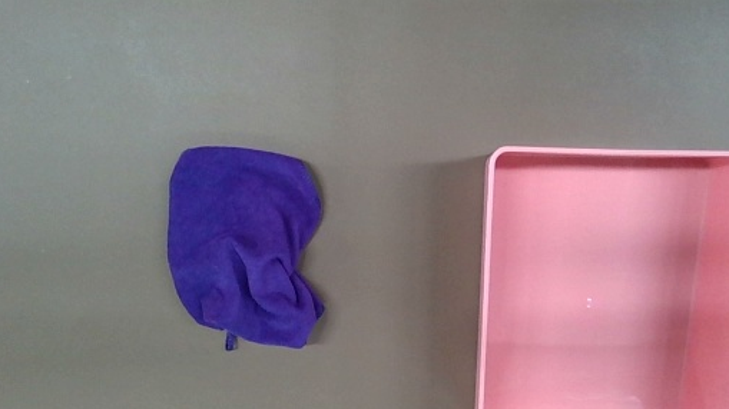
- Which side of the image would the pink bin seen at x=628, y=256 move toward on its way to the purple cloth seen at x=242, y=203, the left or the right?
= left
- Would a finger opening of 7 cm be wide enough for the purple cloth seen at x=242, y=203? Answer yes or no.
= No
